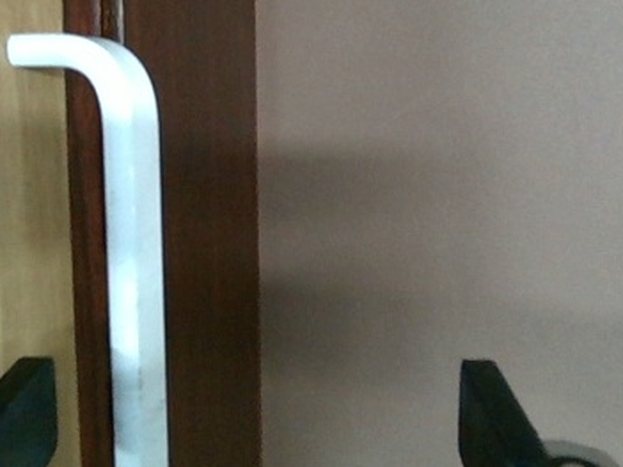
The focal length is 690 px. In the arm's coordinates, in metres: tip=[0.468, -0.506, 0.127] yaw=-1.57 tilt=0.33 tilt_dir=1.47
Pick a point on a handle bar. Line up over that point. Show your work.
Handle bar: pixel (135, 308)
Going straight down, the gripper lands at: (378, 262)
Error right in the image ~ -0.020 m
Error up in the image ~ 0.026 m (measured in the arm's xy plane; from this camera angle, the point appears below the landing spot)
Image right, in the arm's axes = (cos(yaw), sin(yaw)) = (cos(-1.57), sin(-1.57)) = (0.001, -1.000)
Image up, in the arm's axes = (-sin(yaw), cos(yaw)) = (1.000, 0.001)
Move = error right * image right + error up * image up = -0.020 * (0.001, -1.000) + 0.026 * (1.000, 0.001) = (0.026, 0.020) m
Target = tip + move = (0.468, -0.506) + (0.026, 0.020) = (0.494, -0.486) m
Length of the move = sqrt(0.026**2 + 0.020**2) = 0.033 m
Already lined up (within 0.02 m)? 0.033 >= 0.02, so no
